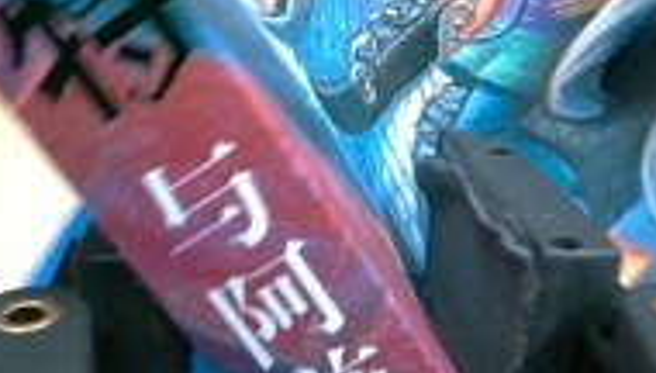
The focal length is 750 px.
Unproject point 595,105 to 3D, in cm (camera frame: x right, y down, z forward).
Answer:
(4.8, -1.5, 14.1)

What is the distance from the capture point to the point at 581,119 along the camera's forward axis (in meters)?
0.141

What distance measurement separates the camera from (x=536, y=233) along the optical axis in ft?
0.272

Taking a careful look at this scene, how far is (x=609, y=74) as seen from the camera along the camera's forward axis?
0.450ft

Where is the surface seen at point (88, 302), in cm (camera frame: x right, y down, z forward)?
(-2.5, 1.2, 7.6)

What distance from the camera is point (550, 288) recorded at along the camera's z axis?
8.0cm

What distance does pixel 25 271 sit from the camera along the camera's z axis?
237 mm

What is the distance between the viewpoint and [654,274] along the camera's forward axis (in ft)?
0.482

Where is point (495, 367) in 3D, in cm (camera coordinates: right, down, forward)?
(1.9, 2.1, 8.6)

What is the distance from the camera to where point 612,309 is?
81mm

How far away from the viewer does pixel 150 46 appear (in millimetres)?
75

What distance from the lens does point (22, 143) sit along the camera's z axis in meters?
0.281
